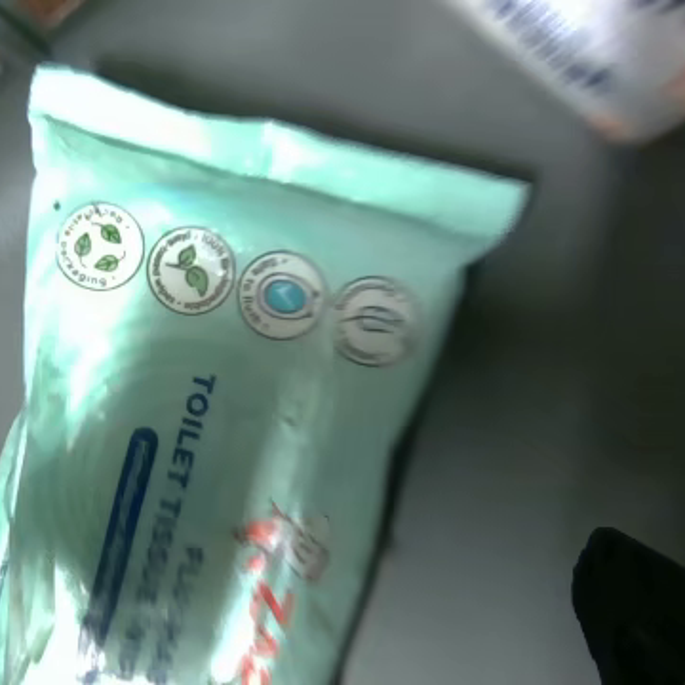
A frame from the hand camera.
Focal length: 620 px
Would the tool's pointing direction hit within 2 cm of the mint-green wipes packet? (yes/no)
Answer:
No.
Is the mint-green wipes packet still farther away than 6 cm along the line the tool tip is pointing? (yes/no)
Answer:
No.
